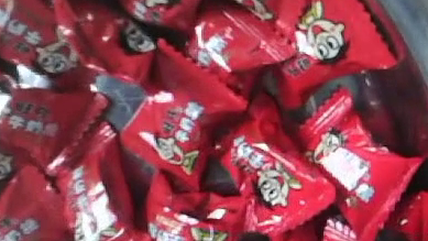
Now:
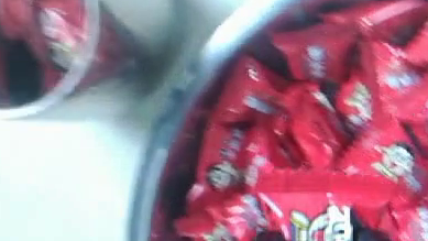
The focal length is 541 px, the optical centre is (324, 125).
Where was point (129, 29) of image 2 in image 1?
out of view
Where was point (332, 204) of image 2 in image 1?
out of view
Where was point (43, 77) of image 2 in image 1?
out of view
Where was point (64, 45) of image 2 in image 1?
out of view
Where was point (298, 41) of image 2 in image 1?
out of view
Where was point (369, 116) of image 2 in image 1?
out of view
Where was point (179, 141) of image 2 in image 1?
out of view
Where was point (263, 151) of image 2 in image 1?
out of view
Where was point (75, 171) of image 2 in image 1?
out of view
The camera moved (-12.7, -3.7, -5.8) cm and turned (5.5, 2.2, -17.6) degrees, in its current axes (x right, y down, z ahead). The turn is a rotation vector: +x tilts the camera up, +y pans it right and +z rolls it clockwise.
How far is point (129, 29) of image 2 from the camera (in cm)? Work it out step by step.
Match in image 1: out of view, so can't triangulate
Estimated depth ~ 18.2 cm
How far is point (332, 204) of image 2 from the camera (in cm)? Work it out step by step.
Match in image 1: out of view, so can't triangulate
Estimated depth ~ 10.9 cm
